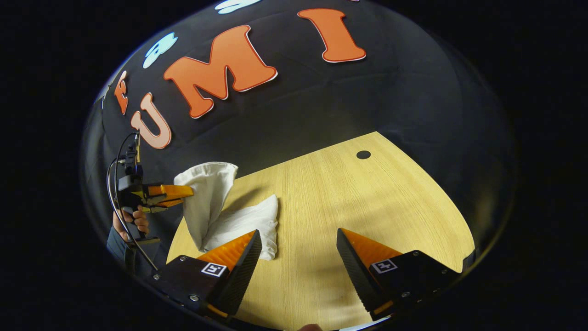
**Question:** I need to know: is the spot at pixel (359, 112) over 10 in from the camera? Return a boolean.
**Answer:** true

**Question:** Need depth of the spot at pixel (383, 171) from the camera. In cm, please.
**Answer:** 38.5 cm

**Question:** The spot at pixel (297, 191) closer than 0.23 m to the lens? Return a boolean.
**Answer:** false

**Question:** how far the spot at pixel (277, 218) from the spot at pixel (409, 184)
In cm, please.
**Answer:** 40.0 cm

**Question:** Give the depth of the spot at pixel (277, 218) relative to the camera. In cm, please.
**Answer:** 42.3 cm

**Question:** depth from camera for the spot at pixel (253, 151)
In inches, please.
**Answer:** 23.4 in

